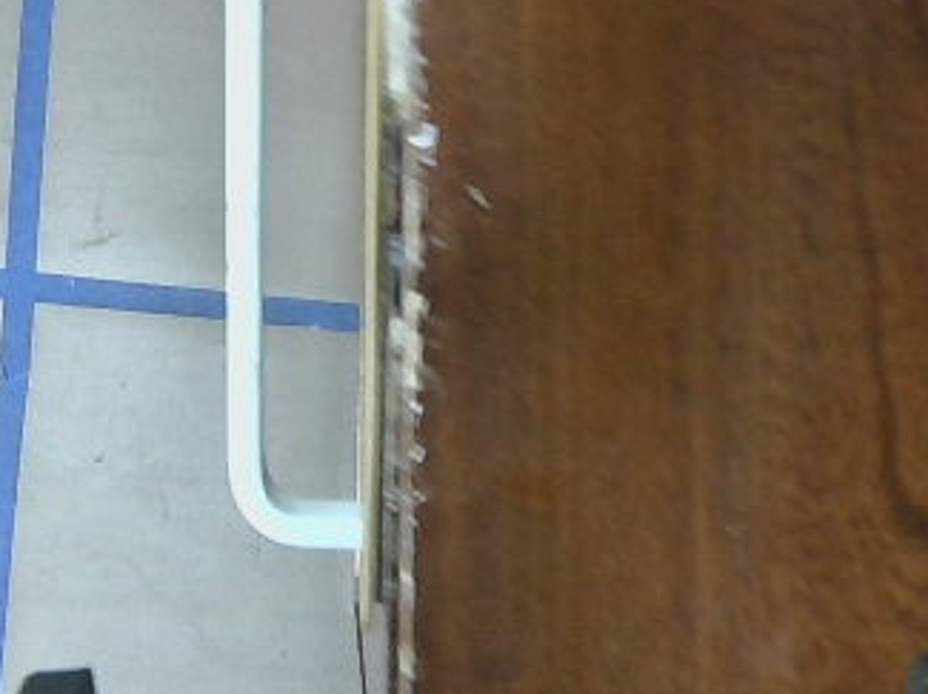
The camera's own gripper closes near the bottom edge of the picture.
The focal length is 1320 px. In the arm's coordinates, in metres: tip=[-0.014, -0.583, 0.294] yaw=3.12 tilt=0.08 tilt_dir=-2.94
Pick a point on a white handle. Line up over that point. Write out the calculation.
White handle: pixel (304, 524)
Where the gripper would land: (425, 479)
Offset right in the picture ~ -0.023 m
Offset up in the picture ~ -0.041 m
Picture right, in the arm's axes = (cos(yaw), sin(yaw)) = (cos(3.12), sin(3.12)) = (-1.000, 0.022)
Picture up, in the arm's axes = (-sin(yaw), cos(yaw)) = (-0.022, -1.000)
Move = offset right * picture right + offset up * picture up = -0.023 * (-1.000, 0.022) + (-0.041) * (-0.022, -1.000) = (0.024, 0.040) m
Target = tip + move = (-0.014, -0.583) + (0.024, 0.040) = (0.010, -0.543) m
Distance to move = sqrt(0.024**2 + 0.040**2) = 0.047 m
Lined up to begin with (within 0.02 m)? 0.047 >= 0.02, so no
